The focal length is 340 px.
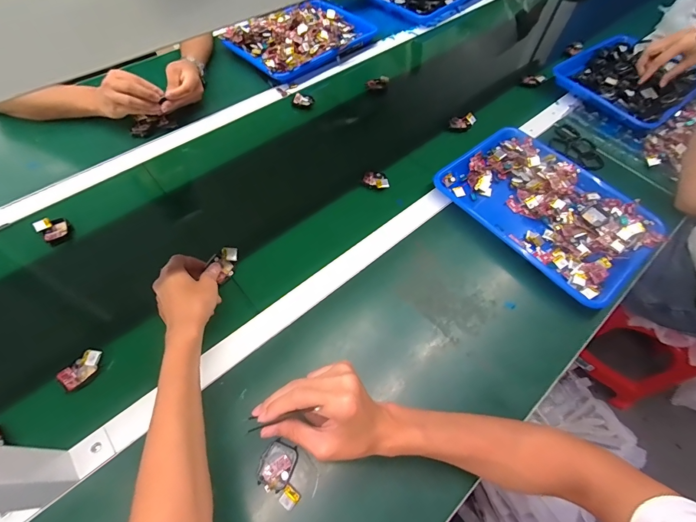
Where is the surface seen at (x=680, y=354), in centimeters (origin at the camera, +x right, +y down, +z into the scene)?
(82.1, 23.1, 84.9)

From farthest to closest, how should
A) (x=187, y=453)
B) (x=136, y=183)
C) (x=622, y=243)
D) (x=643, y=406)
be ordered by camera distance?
(x=643, y=406), (x=136, y=183), (x=622, y=243), (x=187, y=453)

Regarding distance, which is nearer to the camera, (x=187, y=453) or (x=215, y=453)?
(x=187, y=453)

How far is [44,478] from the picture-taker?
0.345m

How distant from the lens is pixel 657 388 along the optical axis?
936 millimetres

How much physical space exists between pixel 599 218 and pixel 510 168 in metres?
0.168

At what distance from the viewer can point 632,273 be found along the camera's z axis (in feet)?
1.729

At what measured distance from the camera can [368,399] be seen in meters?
0.355

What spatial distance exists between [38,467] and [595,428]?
1.099 m

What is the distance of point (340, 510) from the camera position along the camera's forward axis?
430 millimetres

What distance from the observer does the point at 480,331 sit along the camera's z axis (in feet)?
1.629

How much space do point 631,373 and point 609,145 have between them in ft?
3.332

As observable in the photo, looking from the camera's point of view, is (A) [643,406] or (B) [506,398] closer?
(B) [506,398]

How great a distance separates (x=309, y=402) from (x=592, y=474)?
0.308 meters

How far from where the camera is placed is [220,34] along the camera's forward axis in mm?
829

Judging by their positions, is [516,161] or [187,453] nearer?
[187,453]

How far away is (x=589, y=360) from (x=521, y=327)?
0.783 m

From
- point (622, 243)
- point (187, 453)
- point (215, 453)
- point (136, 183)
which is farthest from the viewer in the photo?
point (136, 183)

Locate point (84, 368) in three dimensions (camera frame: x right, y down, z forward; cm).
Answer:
(-34.4, 14.1, 44.8)

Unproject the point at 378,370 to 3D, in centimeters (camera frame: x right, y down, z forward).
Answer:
(4.0, 14.7, 46.0)

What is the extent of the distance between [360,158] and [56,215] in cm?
142.0

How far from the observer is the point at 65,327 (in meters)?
0.692

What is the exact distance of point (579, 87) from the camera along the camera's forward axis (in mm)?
748
